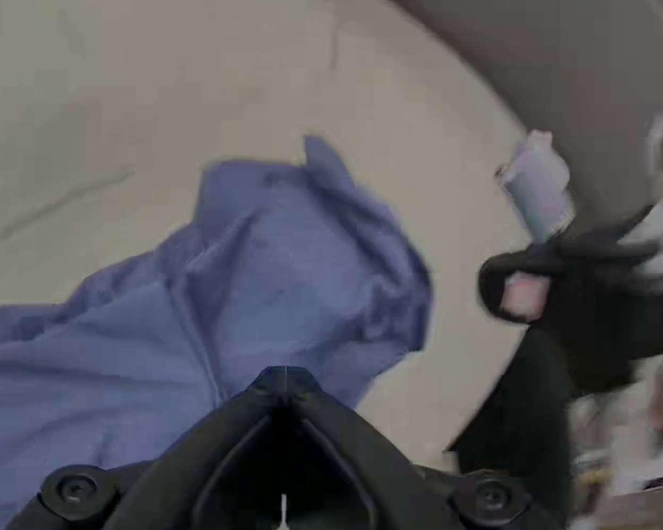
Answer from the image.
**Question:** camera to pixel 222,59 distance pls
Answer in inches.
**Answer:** Approximately 10.9 inches

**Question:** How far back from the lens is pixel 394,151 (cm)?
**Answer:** Approximately 32.5 centimeters

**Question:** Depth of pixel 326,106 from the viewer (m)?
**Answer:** Approximately 0.307 meters

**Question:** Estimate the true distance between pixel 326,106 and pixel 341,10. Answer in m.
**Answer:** Approximately 0.368 meters

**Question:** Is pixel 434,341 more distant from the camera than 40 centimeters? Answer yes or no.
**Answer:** No

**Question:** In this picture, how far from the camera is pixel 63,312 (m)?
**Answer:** Approximately 0.135 meters

